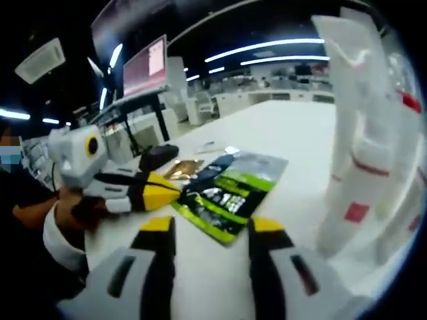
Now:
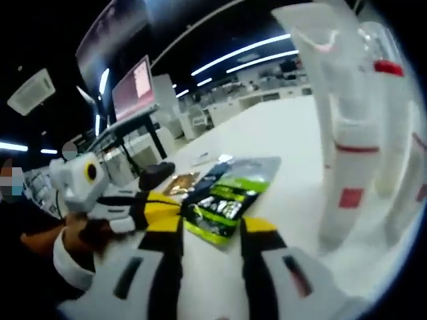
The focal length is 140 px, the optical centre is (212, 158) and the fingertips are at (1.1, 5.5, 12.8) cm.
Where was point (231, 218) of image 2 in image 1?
[233, 213]
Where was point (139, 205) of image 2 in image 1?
[138, 186]
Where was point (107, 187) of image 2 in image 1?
[105, 163]
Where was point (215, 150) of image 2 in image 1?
[221, 140]
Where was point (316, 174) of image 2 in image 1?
[321, 183]
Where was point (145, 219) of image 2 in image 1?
[143, 202]
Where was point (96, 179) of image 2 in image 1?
[96, 153]
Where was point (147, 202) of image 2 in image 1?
[147, 184]
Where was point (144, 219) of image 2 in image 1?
[142, 202]
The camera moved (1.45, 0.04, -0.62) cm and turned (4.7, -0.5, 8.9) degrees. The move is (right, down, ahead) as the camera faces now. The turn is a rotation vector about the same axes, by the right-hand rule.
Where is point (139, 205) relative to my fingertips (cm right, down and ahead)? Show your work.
Match in image 1: (138, 186)
Lens distortion: too large to triangulate
Depth by eye ≈ 17.1 cm
Right of the camera ≈ -10.3 cm
Down from the camera ≈ 6.6 cm
Offset = (right, down, depth) - fingertips = (-10.3, 6.6, 17.1) - (1.1, 5.5, 12.8) = (-11.4, 1.1, 4.3) cm
If I closed now, would that point be between the fingertips? no
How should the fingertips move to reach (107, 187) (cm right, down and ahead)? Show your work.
Match in image 1: (105, 163)
Lens distortion: too large to triangulate
Depth by eye ≈ 17.7 cm
Right of the camera ≈ -17.2 cm
Down from the camera ≈ 4.8 cm
Offset = (right, down, depth) - fingertips = (-17.2, 4.8, 17.7) - (1.1, 5.5, 12.8) = (-18.3, -0.7, 4.9) cm
If I closed now, would that point be between the fingertips? no
